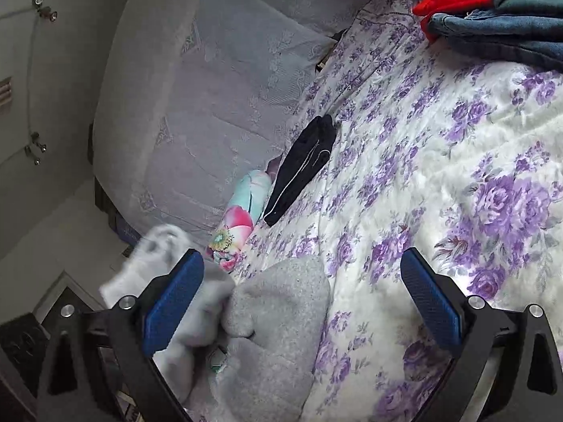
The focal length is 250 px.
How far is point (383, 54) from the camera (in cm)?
49.7
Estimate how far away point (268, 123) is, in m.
0.913
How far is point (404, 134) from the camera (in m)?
0.243
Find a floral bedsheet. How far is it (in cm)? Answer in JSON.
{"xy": [480, 164], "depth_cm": 11.6}
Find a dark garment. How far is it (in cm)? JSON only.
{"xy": [309, 154], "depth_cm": 56.4}
